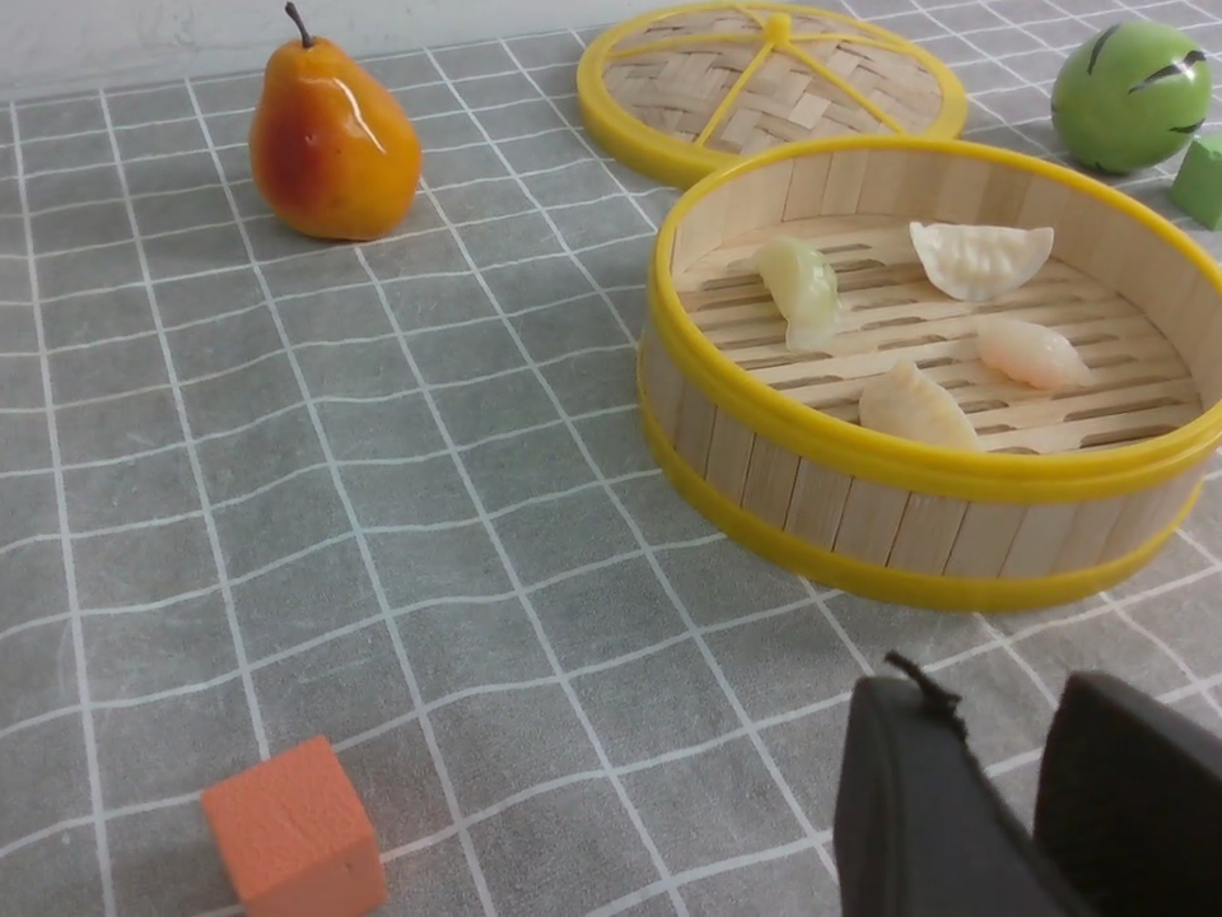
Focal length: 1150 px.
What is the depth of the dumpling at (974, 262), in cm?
45.2
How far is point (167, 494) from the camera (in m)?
0.43
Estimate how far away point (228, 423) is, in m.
0.46
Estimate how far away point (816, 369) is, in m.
0.45
